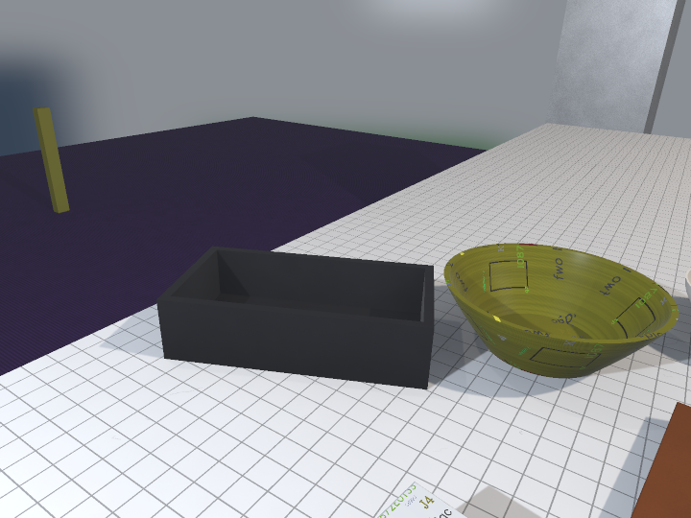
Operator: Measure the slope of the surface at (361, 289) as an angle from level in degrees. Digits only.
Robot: 90
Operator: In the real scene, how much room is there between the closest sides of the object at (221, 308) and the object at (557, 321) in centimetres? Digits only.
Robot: 0.7
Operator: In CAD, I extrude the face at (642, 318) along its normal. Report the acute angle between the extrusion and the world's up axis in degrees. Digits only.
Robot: 56
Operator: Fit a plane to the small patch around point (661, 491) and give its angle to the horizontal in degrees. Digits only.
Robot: 0
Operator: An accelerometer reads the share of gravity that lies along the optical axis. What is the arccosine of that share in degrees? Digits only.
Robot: 66
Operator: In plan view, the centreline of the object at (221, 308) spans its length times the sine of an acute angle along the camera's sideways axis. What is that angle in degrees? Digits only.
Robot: 82
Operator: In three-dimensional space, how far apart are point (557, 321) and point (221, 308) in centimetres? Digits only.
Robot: 23.5
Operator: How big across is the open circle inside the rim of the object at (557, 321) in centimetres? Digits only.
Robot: 13.1
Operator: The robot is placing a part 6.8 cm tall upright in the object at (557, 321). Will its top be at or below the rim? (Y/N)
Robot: N.
